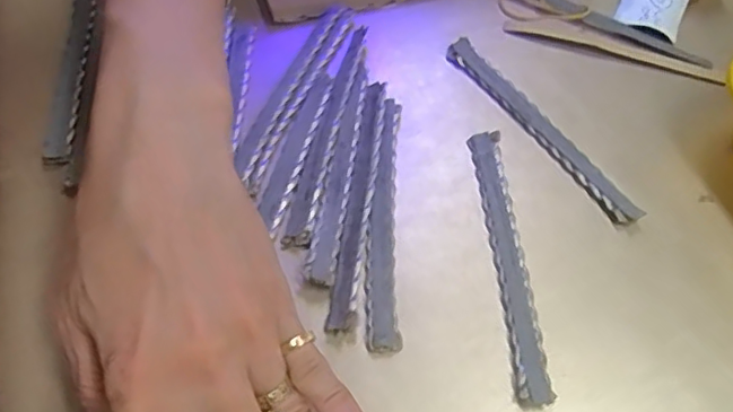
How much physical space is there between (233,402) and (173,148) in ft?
0.288

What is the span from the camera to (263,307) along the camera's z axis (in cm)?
22.8

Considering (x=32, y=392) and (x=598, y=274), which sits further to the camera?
(x=598, y=274)

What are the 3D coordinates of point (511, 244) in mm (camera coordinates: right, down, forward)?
(65, 17, 296)

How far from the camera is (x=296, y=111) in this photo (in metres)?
0.335

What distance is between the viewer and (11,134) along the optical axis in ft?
1.059

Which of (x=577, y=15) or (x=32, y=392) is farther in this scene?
(x=577, y=15)

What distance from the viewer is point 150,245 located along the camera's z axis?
0.216m

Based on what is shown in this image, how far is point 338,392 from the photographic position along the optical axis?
9.25 inches

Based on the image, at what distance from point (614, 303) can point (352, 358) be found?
0.385 ft

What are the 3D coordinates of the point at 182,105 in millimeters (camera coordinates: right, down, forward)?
(-63, -35, 227)

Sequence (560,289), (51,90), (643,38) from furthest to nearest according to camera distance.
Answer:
(643,38)
(51,90)
(560,289)

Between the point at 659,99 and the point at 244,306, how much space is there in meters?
0.255

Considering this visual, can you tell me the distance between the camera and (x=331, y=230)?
296 mm

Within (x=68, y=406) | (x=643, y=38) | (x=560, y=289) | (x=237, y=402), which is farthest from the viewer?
(x=643, y=38)

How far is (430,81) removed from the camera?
35.6cm

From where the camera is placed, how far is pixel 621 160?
32.6 centimetres

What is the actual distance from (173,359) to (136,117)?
81mm

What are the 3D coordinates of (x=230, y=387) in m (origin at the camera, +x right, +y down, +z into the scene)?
(-0.045, 0.061, 0.220)

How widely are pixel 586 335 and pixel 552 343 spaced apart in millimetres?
16

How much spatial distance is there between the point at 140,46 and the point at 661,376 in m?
0.237

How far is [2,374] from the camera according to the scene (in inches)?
10.18

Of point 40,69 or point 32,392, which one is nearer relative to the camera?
point 32,392
